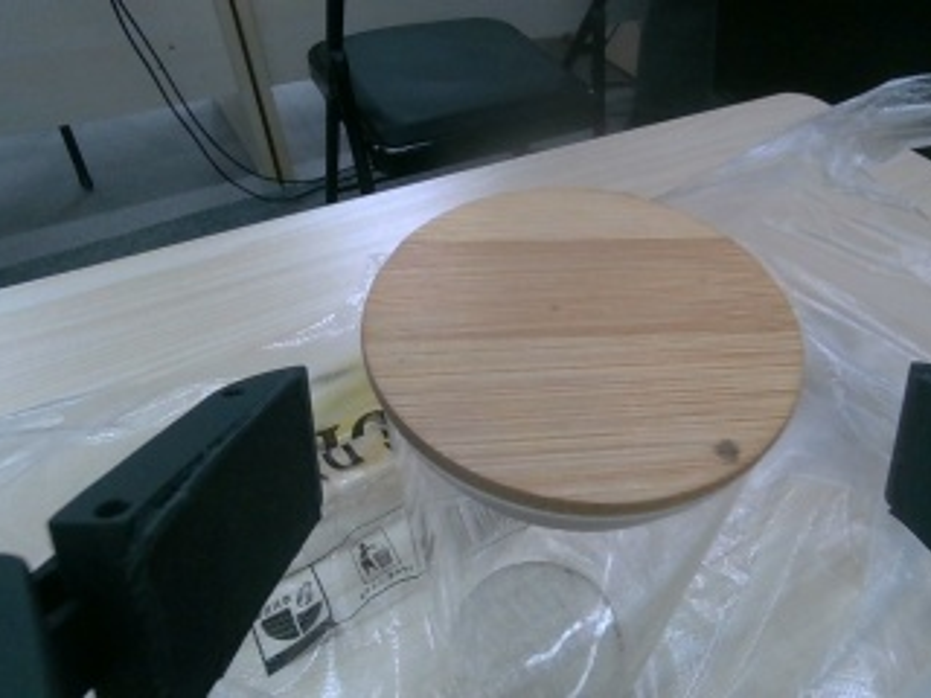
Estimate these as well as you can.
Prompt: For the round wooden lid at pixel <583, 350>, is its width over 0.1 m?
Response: No

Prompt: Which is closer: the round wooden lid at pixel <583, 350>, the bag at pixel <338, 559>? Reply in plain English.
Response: Comparing how far the round wooden lid at pixel <583, 350> and the bag at pixel <338, 559> are from the camera, the nearer is the round wooden lid.

